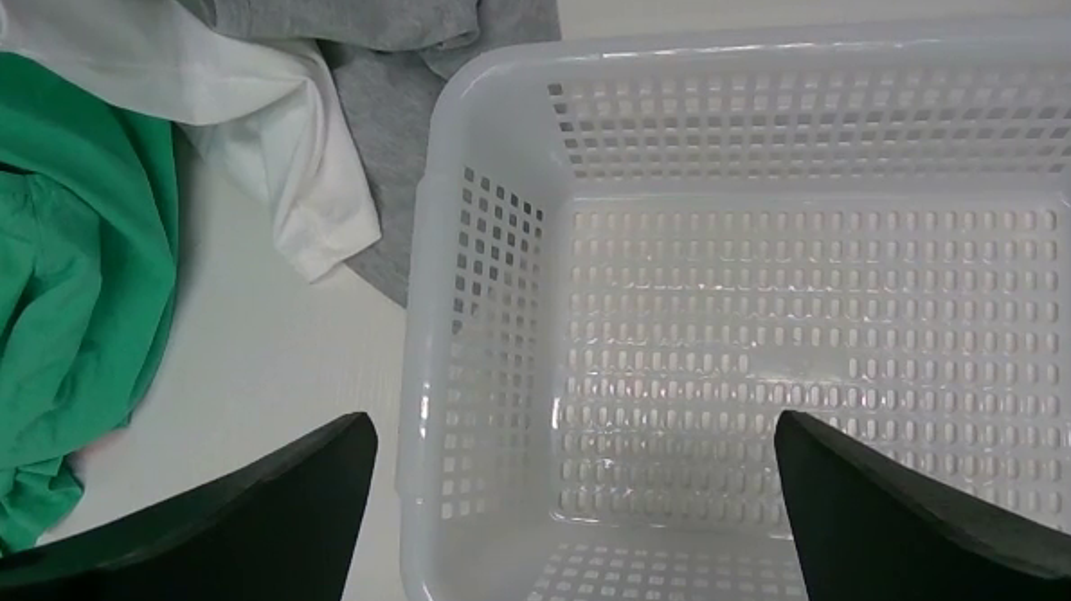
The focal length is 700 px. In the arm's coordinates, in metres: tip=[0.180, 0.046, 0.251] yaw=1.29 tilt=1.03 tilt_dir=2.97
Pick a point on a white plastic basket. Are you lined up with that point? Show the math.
White plastic basket: pixel (873, 227)
Where the gripper would land, going straight down: (656, 442)
Gap right in the picture ≈ 0.119 m
Gap up in the picture ≈ 0.113 m
Picture right, in the arm's axes = (cos(yaw), sin(yaw)) = (cos(1.29), sin(1.29)) = (0.277, 0.961)
Picture up, in the arm's axes = (-sin(yaw), cos(yaw)) = (-0.961, 0.277)
Move = gap right * picture right + gap up * picture up = 0.119 * (0.277, 0.961) + 0.113 * (-0.961, 0.277) = (-0.076, 0.146) m
Goal = tip + move = (0.180, 0.046) + (-0.076, 0.146) = (0.104, 0.192) m
Length of the move = sqrt((-0.076)^2 + 0.146^2) = 0.165 m
Lined up (within 0.02 m)? 0.165 >= 0.02, so no
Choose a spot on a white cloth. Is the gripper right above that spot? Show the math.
White cloth: pixel (254, 105)
Where the gripper would land, going straight down: (656, 442)
Gap right in the picture ≈ -0.220 m
Gap up in the picture ≈ 0.187 m
Picture right, in the arm's axes = (cos(yaw), sin(yaw)) = (cos(1.29), sin(1.29)) = (0.277, 0.961)
Picture up, in the arm's axes = (-sin(yaw), cos(yaw)) = (-0.961, 0.277)
Move = gap right * picture right + gap up * picture up = -0.220 * (0.277, 0.961) + 0.187 * (-0.961, 0.277) = (-0.241, -0.160) m
Goal = tip + move = (0.180, 0.046) + (-0.241, -0.160) = (-0.061, -0.114) m
Length of the move = sqrt((-0.241)^2 + (-0.160)^2) = 0.289 m
Lined up (within 0.02 m)? 0.289 >= 0.02, so no
